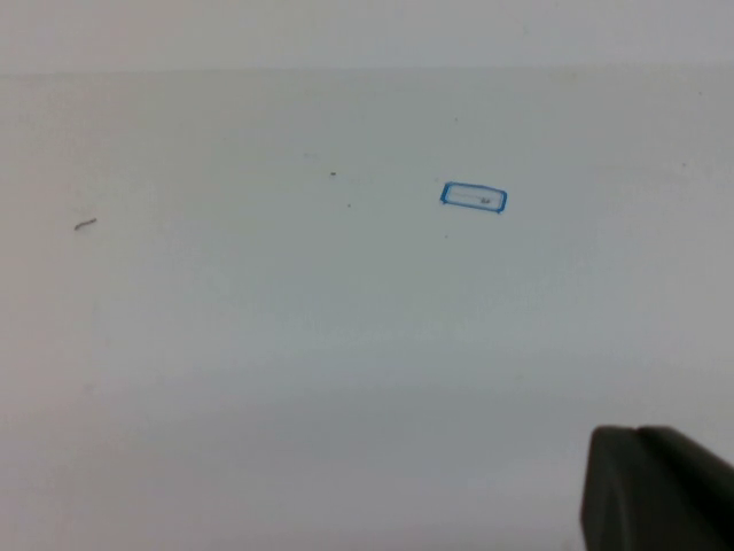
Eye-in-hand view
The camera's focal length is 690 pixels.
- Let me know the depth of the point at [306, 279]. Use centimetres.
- about 37.9 cm
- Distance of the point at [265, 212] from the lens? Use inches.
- about 16.7 in
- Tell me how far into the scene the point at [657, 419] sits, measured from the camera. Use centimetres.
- about 32.2 cm
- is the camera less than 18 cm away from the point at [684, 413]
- no
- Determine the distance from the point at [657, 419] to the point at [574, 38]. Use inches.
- about 14.5 in
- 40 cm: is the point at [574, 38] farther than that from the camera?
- yes
